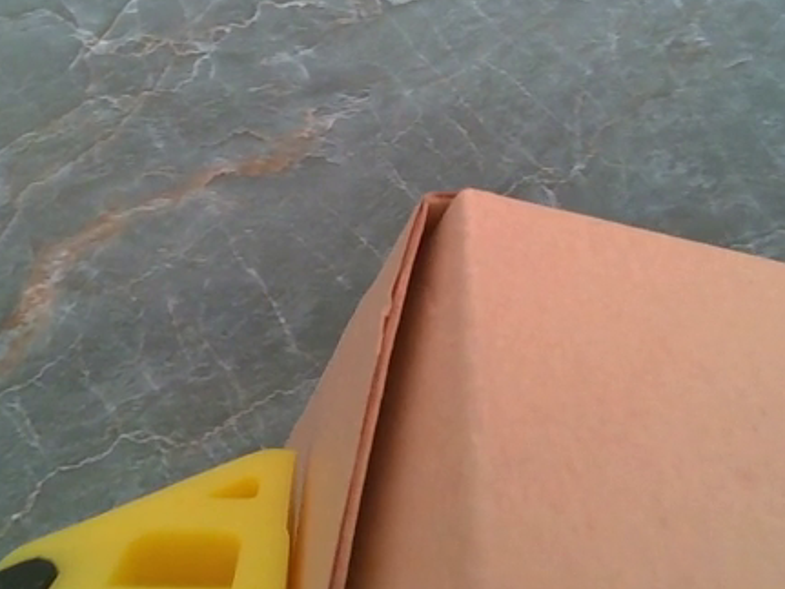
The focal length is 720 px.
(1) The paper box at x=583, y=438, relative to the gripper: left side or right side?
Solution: right
